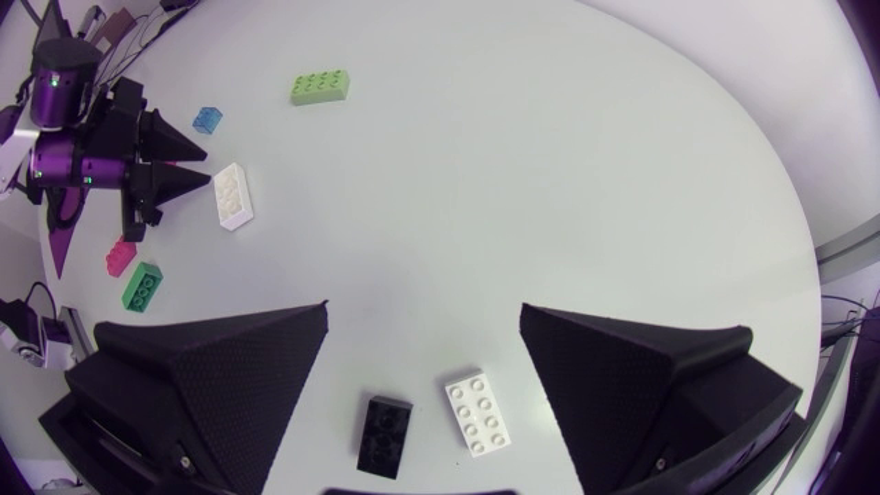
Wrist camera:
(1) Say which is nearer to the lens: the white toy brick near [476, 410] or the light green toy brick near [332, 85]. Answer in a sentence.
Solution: Checking the white toy brick near [476, 410] against the light green toy brick near [332, 85], the one with less depth is the white toy brick.
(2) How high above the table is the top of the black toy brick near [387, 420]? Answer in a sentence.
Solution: Measured up from the table, the highest point of the black toy brick near [387, 420] is at 23 millimeters.
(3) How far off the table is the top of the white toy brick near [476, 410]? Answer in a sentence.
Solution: Measured up from the table, the highest point of the white toy brick near [476, 410] is at 22 millimeters.
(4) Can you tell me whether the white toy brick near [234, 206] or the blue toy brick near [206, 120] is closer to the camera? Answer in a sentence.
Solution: Between the white toy brick near [234, 206] and the blue toy brick near [206, 120], the lens is nearest to the white toy brick.
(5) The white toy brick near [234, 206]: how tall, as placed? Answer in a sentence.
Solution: In this pose, the height of the white toy brick near [234, 206] is 23 millimeters.
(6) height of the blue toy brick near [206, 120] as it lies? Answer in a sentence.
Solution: In this pose, the height of the blue toy brick near [206, 120] is 20 millimeters.
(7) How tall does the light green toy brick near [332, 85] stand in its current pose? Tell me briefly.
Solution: The light green toy brick near [332, 85] stands 23 millimeters high.
